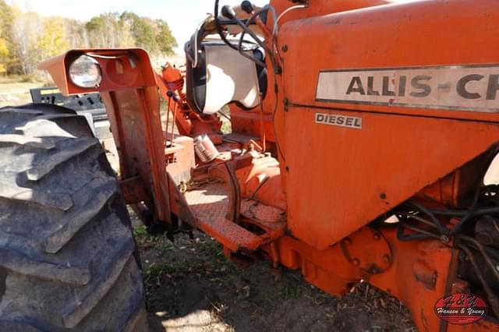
Query: is the tractor seat over 0.7 metres wide
True or false?
Result: False
Query: What's the actual width across the headlight housing (meters)?
Result: Approximately 0.14 metres
Query: What distance separates the tractor seat from the camera (meters)?
Result: Approximately 2.53 metres
Query: What depth does the camera see the step plate seen at (225, 228) at (meters)?
Result: Approximately 2.30 metres
